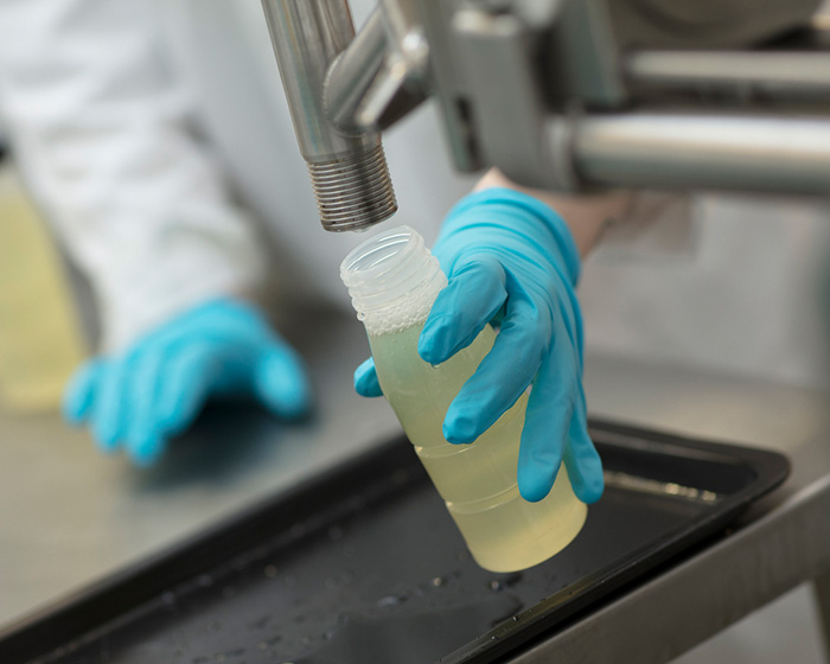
Operator: What's farther from the viewpoint: the spot at [728, 479] or the blue nitrile glove at [530, 338]?
Robot: The spot at [728, 479], it's more distant.
Operator: Find the distance between the transparent plastic bottle at [428, 397] and the camera. In cm, please.
Robot: Close to 79.8 cm.
Operator: Depth estimate for the spot at [460, 463], please. In cm, please.
Robot: I'd say 81.7 cm.
Operator: distance camera the spot at [417, 88]
In cm, please.
Robot: I'd estimate 76.0 cm.
